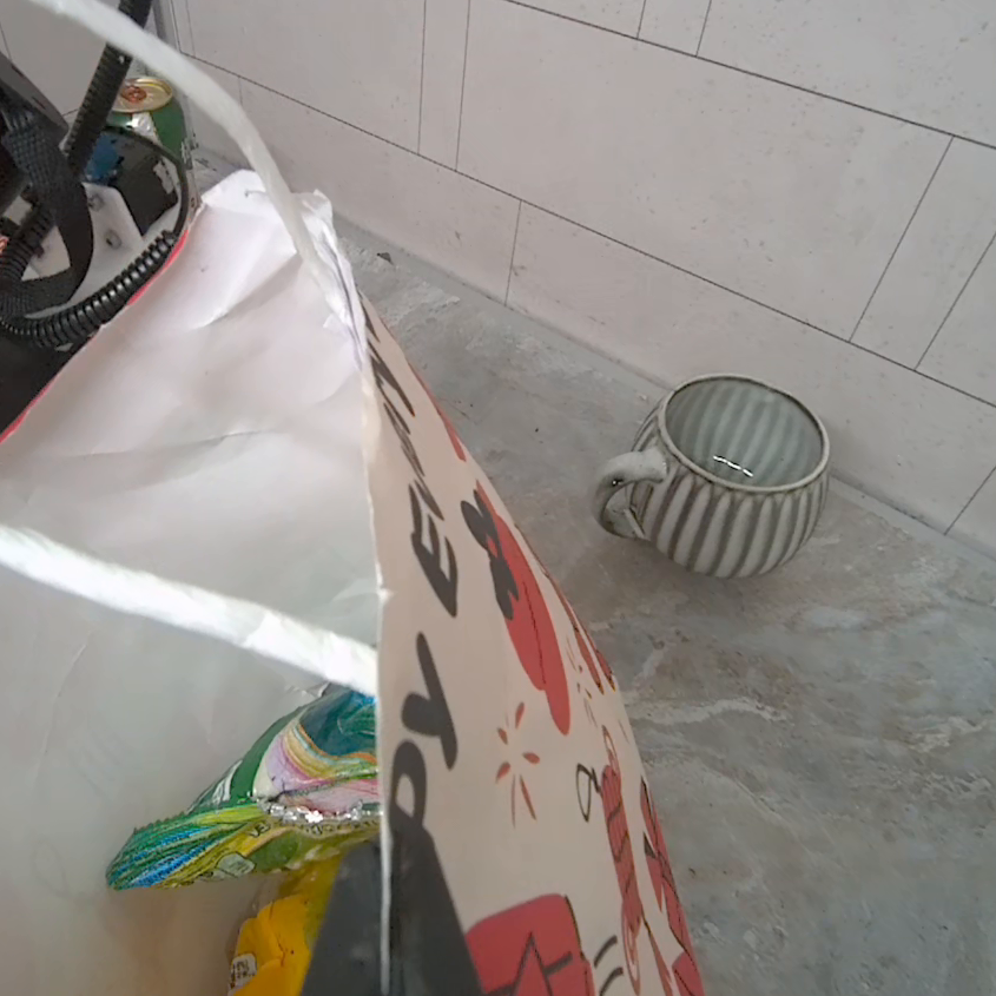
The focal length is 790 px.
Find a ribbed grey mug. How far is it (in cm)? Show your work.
Pixel: (713, 490)
Endpoints: (678, 561), (762, 383)
Size in the image = √((762 - 678)² + (561 - 383)²) = 197 px
Real size ≈ 10.9 cm
Depth = focal length × real size / size in the image = 790 × 10.9 / 197 = 43.7 cm
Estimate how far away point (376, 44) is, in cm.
60.2
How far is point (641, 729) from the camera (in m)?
0.394
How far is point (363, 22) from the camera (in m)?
0.599
